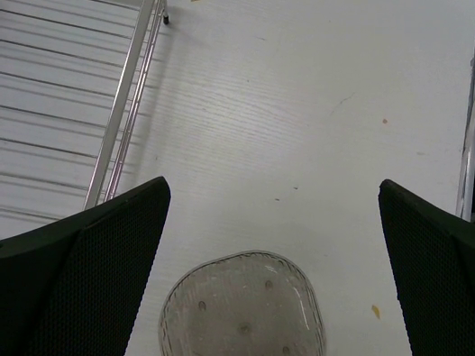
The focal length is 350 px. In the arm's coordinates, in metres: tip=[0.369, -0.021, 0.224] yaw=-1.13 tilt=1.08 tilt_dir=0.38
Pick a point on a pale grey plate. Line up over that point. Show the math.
Pale grey plate: at (242, 312)
Going straight down, the gripper lands at: (259, 204)
Gap right in the picture ~ -0.014 m
Gap up in the picture ~ -0.103 m
Picture right, in the arm's axes = (cos(yaw), sin(yaw)) = (cos(-1.13), sin(-1.13)) = (0.427, -0.904)
Picture up, in the arm's axes = (-sin(yaw), cos(yaw)) = (0.904, 0.427)
Move = gap right * picture right + gap up * picture up = -0.014 * (0.427, -0.904) + (-0.103) * (0.904, 0.427) = (-0.099, -0.031) m
Target = tip + move = (0.369, -0.021) + (-0.099, -0.031) = (0.270, -0.052) m
Length of the move = sqrt((-0.099)**2 + (-0.031)**2) = 0.104 m
Lined up already (within 0.02 m)? 0.104 >= 0.02, so no
